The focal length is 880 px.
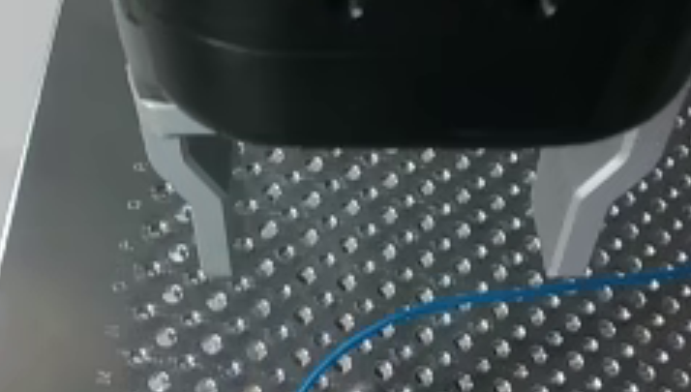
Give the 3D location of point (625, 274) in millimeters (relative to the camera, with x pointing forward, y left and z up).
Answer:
(465, -147, -41)

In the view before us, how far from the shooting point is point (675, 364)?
0.454 meters

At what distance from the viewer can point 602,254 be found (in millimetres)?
473

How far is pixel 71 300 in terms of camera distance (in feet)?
1.209

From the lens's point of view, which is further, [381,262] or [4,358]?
[381,262]

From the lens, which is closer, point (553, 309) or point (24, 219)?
point (24, 219)

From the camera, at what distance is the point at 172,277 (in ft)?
1.269

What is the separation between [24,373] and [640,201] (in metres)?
0.334

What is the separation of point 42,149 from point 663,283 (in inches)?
12.72

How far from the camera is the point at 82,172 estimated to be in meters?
0.396

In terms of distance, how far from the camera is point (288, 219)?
16.56 inches

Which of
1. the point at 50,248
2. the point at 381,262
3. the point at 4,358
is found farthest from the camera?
the point at 381,262

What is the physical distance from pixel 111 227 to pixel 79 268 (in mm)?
24

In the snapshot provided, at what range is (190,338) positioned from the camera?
1.236 ft

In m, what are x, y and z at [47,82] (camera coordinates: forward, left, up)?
(0.412, 0.139, 0.053)

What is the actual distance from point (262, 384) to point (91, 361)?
0.073m

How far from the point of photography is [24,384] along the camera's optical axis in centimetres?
34.8

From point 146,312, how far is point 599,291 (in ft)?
0.760

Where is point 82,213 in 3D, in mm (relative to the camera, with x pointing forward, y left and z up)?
(388, 116, -8)

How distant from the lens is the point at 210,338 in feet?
1.248

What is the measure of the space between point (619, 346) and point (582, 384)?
34 mm

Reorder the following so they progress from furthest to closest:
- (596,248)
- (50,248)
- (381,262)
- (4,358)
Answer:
(596,248)
(381,262)
(50,248)
(4,358)

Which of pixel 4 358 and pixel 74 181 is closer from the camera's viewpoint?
pixel 4 358
